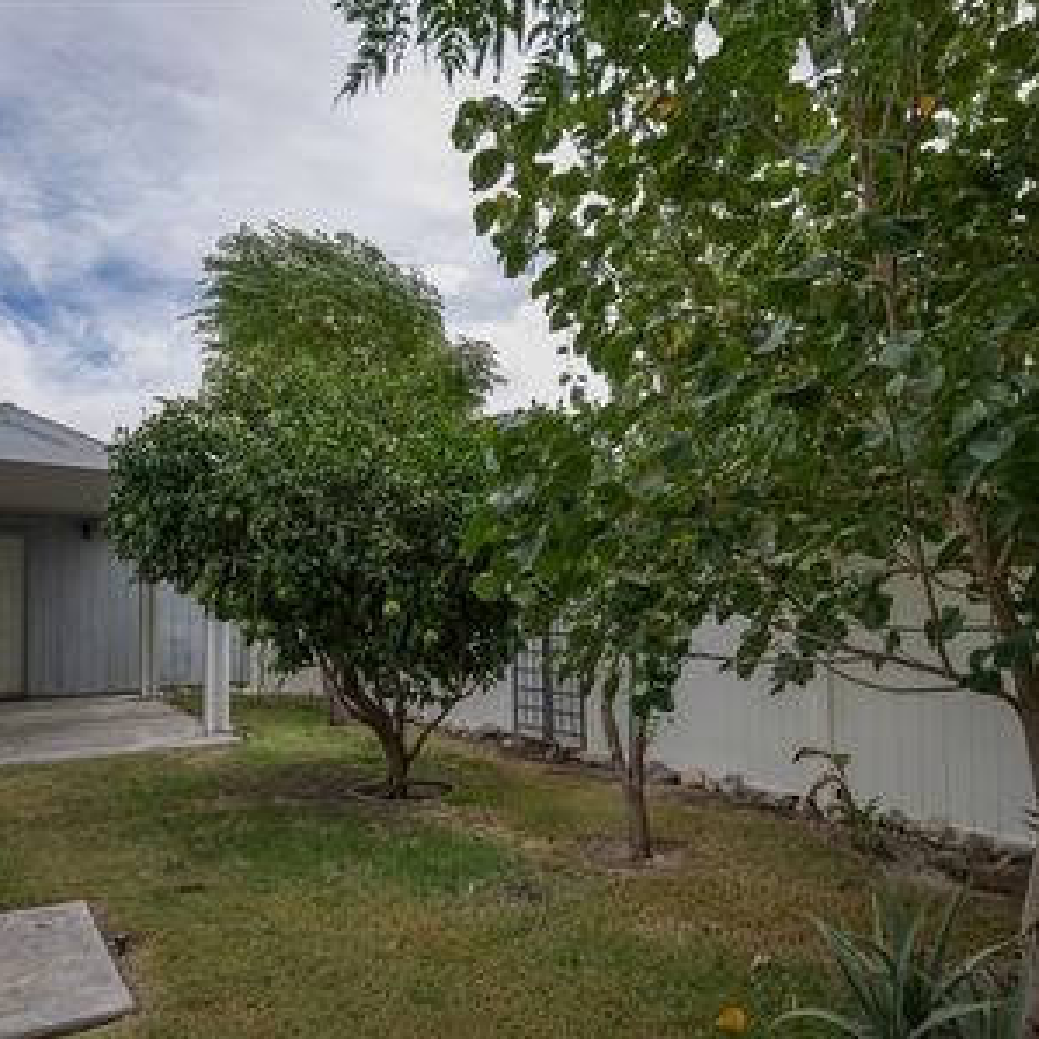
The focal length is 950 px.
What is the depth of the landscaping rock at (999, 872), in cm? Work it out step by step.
Endpoints: (969, 874), (1027, 874)
Physical span ≈ 26.6 cm
Span in pixels = 1027 - 969 = 58 px
Depth = focal length * physical span / span in pixels = 950 * 26.6 / 58 = 435.7 cm
